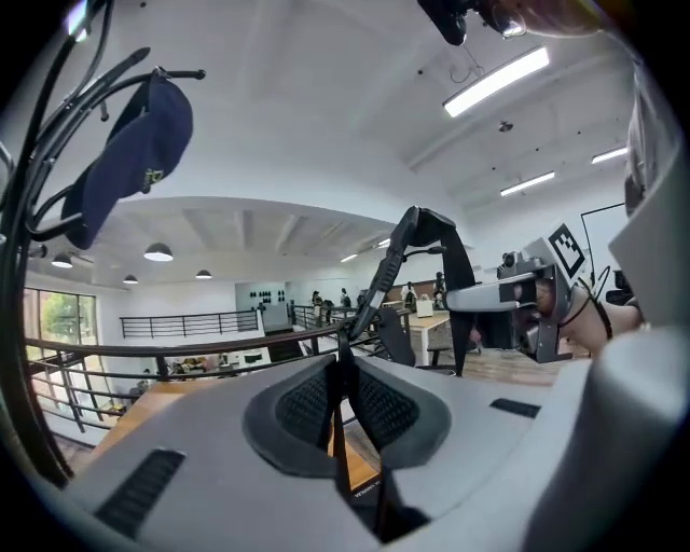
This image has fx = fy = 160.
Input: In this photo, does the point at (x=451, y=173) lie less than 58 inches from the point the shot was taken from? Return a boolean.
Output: False
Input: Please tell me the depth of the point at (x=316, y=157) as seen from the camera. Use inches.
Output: Around 64.7 inches
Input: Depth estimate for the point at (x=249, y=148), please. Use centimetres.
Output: Around 125.3 centimetres
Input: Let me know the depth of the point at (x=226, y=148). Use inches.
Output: Around 44.7 inches
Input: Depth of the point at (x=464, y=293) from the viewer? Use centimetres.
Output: Around 16.0 centimetres
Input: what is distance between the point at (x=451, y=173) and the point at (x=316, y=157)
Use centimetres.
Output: Around 291.6 centimetres
